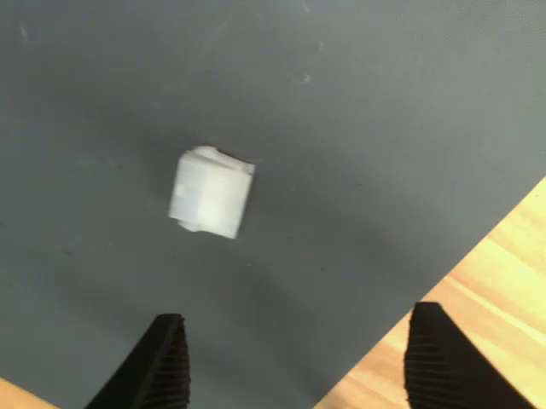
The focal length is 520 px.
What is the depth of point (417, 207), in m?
0.183
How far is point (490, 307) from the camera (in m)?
0.199
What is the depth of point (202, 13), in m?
0.162
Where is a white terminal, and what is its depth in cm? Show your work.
Location: (213, 181)
Endpoints: (200, 230), (220, 153)
Apparent size = √((220 - 200)² + (230 - 153)²) = 80 px
Actual size ≈ 2.8 cm
Distance = focal length × actual size / apparent size = 520 × 2.8 / 80 = 18.2 cm
